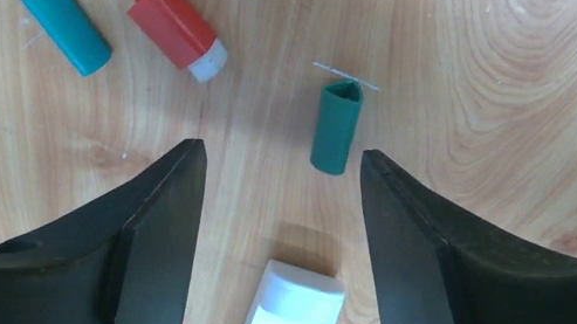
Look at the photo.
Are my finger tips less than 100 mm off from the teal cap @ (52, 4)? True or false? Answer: true
